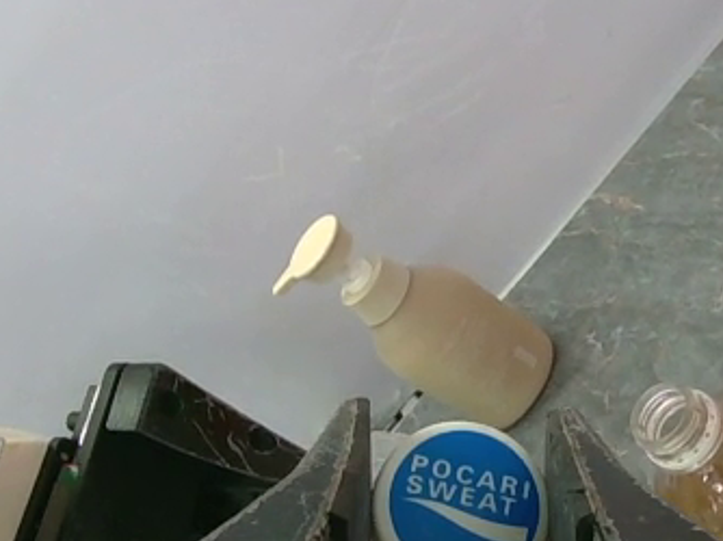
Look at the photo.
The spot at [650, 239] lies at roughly 0.618 m from the camera.
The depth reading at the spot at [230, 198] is 0.726 m.
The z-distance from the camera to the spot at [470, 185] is 0.765 m.
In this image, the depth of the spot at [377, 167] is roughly 0.742 m.
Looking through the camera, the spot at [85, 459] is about 0.237 m away.
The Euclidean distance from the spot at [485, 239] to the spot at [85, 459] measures 0.590 m.
